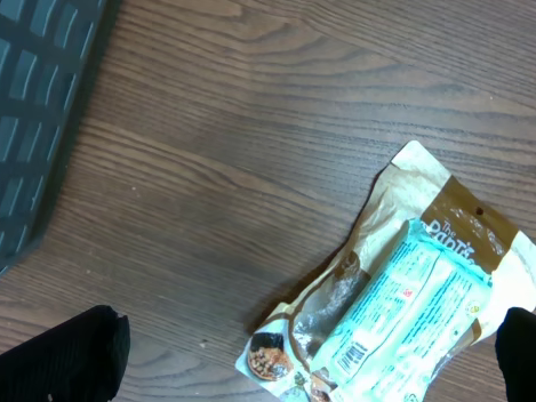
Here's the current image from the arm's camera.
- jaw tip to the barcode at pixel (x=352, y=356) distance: 18cm
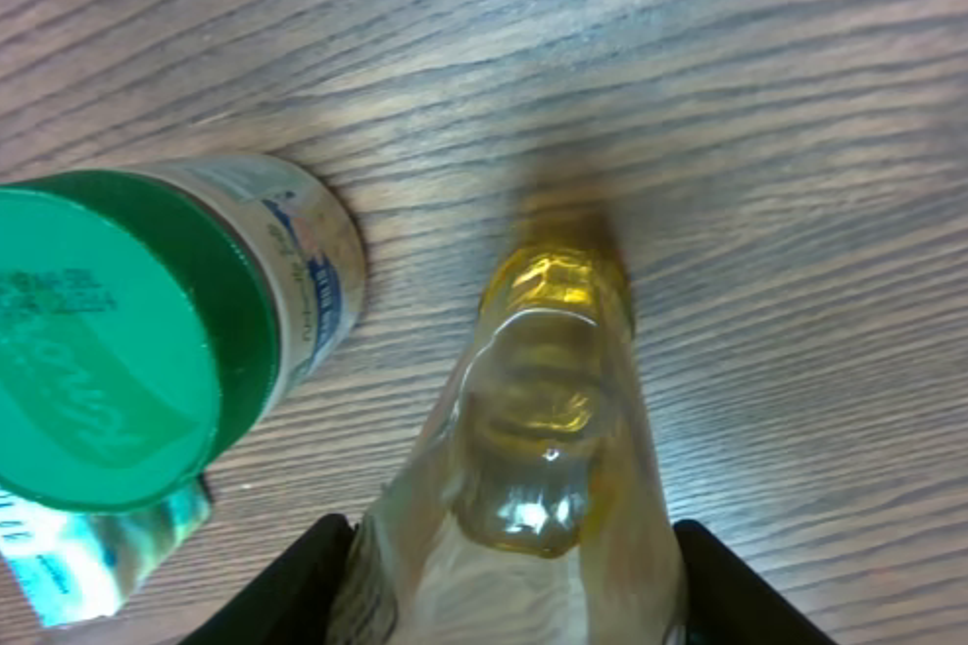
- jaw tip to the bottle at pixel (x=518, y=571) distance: 2cm
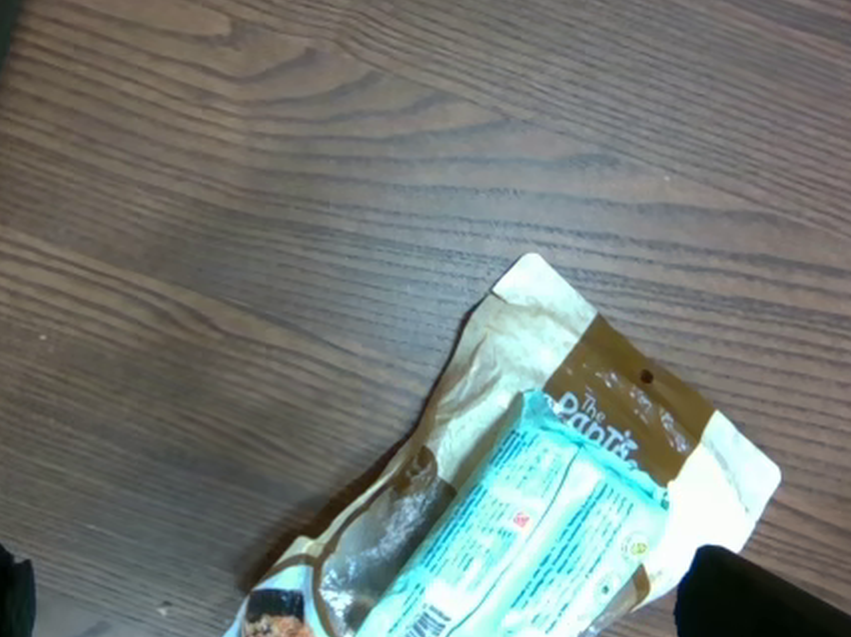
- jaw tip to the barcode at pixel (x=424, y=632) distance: 18cm
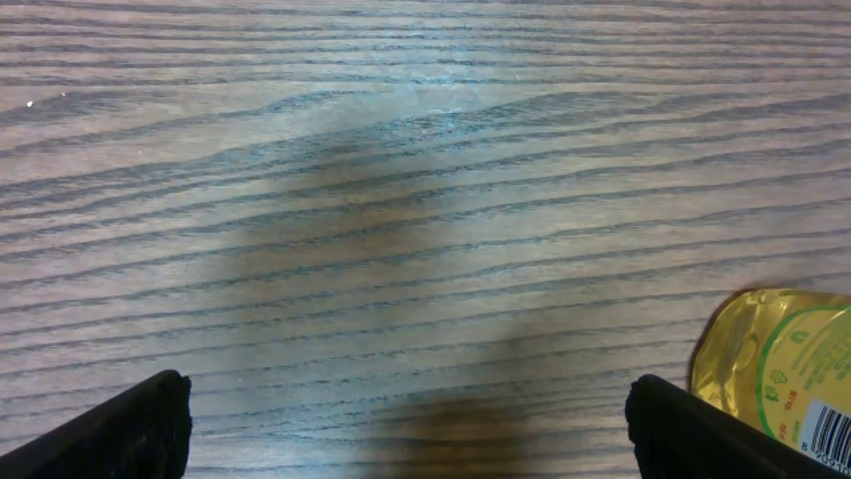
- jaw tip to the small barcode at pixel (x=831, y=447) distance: 12cm
